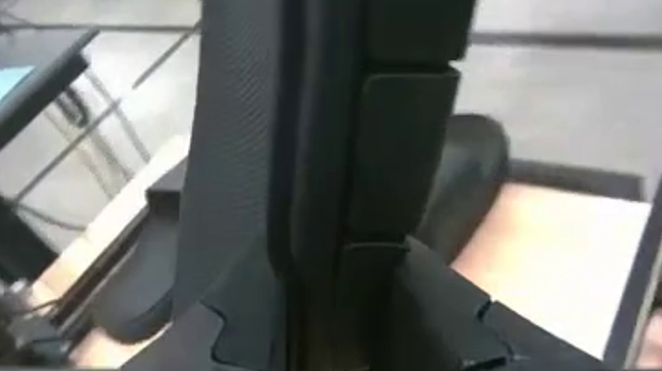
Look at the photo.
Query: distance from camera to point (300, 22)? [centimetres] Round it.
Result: 7 centimetres
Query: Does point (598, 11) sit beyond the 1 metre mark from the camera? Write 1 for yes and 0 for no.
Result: 1
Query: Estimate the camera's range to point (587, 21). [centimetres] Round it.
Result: 222 centimetres
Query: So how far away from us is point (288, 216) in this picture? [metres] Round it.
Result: 0.08 metres
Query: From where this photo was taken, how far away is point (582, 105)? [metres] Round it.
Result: 1.94 metres
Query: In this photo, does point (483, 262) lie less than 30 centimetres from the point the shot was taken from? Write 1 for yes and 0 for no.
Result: 0
